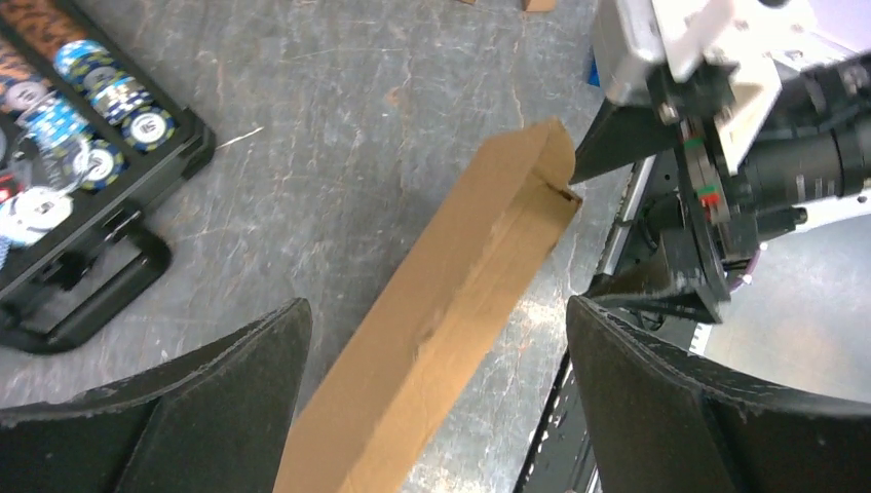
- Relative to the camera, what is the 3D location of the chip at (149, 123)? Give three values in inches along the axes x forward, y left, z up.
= [14.9, 9.9, 4.2]
